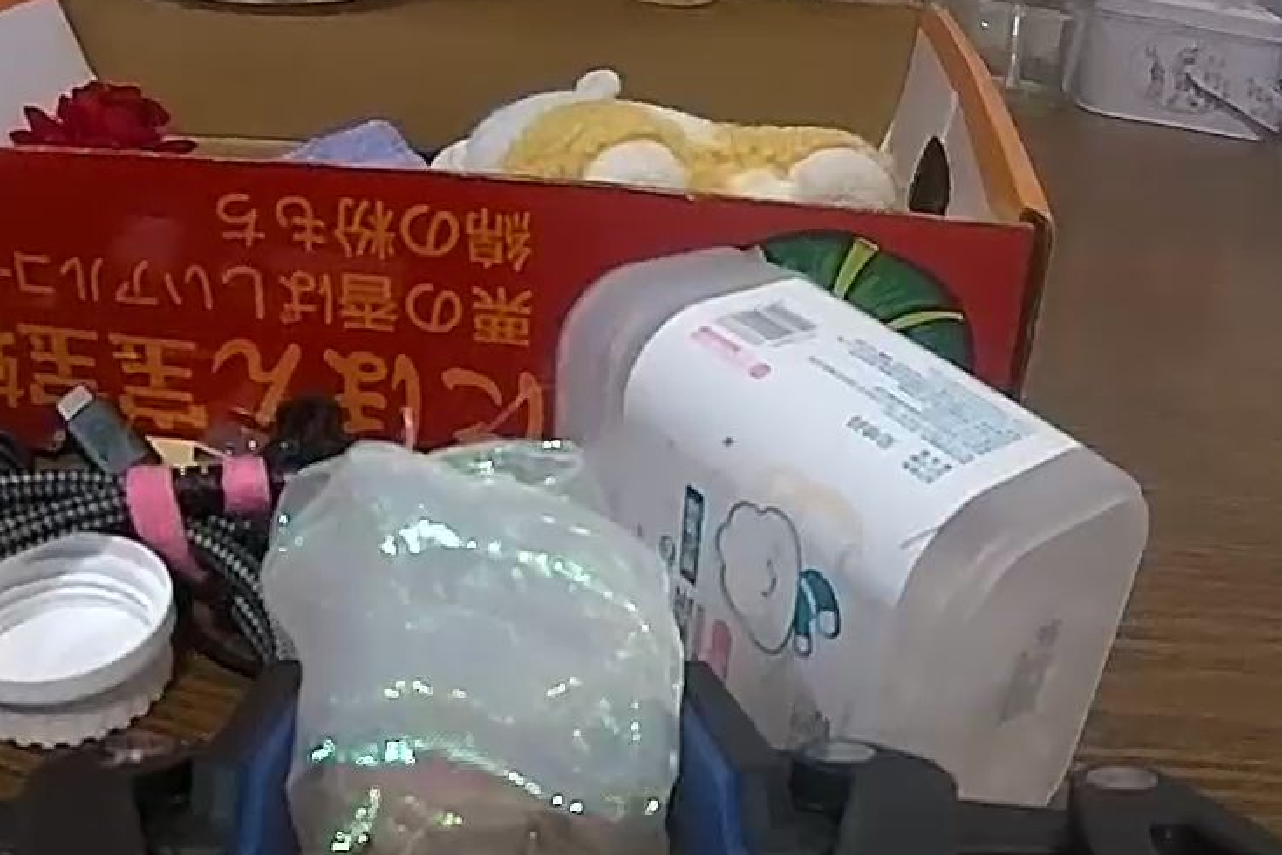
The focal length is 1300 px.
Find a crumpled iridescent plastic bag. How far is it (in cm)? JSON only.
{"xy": [473, 695], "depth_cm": 12.7}
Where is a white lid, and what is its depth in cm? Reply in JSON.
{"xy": [51, 636], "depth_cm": 20.0}
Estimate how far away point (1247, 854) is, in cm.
7.5
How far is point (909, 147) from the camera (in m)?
0.380
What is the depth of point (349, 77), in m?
0.464
